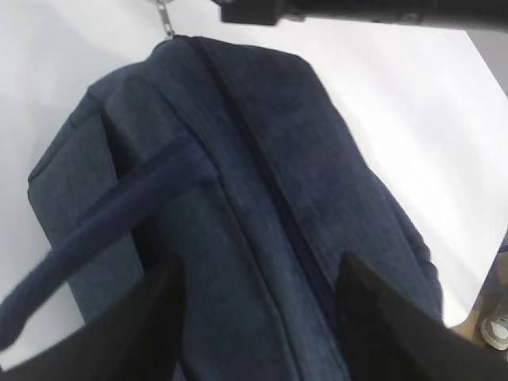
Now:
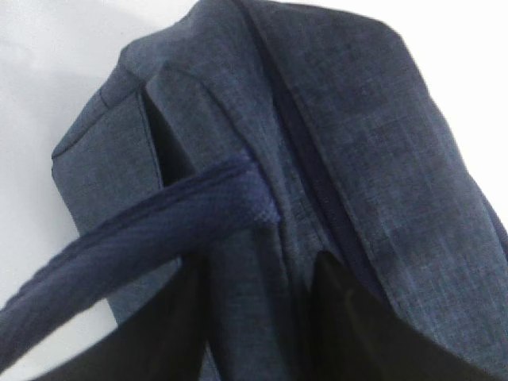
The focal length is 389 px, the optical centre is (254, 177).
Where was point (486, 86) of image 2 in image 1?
[430, 147]
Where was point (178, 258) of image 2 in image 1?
[131, 236]
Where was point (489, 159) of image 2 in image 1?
[436, 210]
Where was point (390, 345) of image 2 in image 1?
on the gripper
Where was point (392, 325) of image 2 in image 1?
on the gripper
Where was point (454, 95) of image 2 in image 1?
[400, 153]
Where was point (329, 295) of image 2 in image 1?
on the gripper
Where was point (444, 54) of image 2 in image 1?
[390, 118]
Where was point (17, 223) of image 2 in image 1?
out of view
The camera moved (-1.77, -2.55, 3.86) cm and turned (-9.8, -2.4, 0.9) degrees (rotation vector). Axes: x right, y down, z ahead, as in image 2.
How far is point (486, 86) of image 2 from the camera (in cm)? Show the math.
In image 1: (430, 147)
Lens distortion: small
Corrected for the turn = (430, 147) rotated by (9.8, 2.4, -0.9) degrees = (455, 74)
Parallax in x = 455 - 486 = -31 px
Pixels from centre = 455 - 254 = 201 px
Depth = (focal length × move right - pixels from centre × move ahead) / parallax = (389 × (-1.77) - 201 × 3.86) / (-31) = (-688.53 - 775.86) / (-31) = -1464.39 / (-31) = 47.2 cm
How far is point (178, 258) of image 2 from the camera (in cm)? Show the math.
In image 1: (131, 236)
Lens distortion: small
Corrected for the turn = (131, 236) rotated by (9.8, 2.4, -0.9) degrees = (150, 170)
Parallax in y = 170 - 258 = -88 px
Pixels from centre = 170 - 177 = -7 px
Depth = (focal length × move down - pixels from centre × move ahead) / parallax = (389 × (-2.55) - (-7) × 3.86) / (-88) = (-991.95 - (-27.02)) / (-88) = -964.93 / (-88) = 11.0 cm
